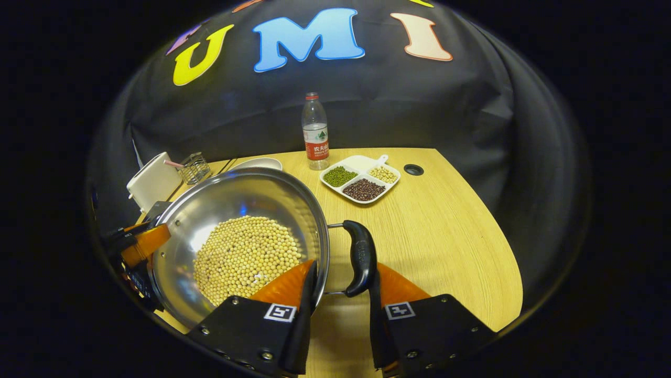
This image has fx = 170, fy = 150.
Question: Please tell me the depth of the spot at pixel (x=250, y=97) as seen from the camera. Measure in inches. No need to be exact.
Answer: 17 in

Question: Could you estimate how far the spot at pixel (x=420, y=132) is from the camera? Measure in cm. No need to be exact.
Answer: 49 cm

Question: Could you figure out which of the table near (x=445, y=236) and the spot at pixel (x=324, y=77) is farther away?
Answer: The spot at pixel (x=324, y=77)

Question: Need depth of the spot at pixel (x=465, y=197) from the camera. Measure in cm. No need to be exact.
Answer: 31 cm

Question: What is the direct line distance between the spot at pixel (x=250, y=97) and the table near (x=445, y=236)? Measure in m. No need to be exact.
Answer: 0.69 m

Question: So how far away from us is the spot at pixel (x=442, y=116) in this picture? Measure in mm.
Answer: 428 mm

